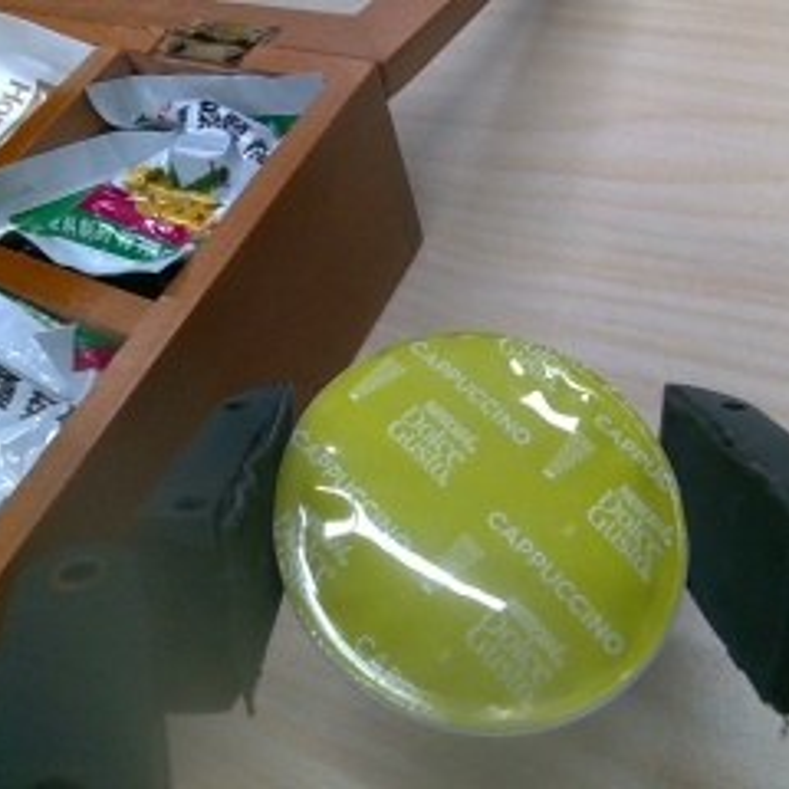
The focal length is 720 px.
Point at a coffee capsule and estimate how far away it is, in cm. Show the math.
Position in the image: (481, 527)
Edges: (343, 669), (617, 394)
Apparent span = √((617 − 343)² + (669 − 394)²) = 388 px
Real span ≈ 4.7 cm
Depth = focal length × real span / apparent span = 720 × 4.7 / 388 = 8.7 cm
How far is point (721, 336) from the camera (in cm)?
15.1
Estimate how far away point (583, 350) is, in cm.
15.6
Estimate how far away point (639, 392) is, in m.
0.148
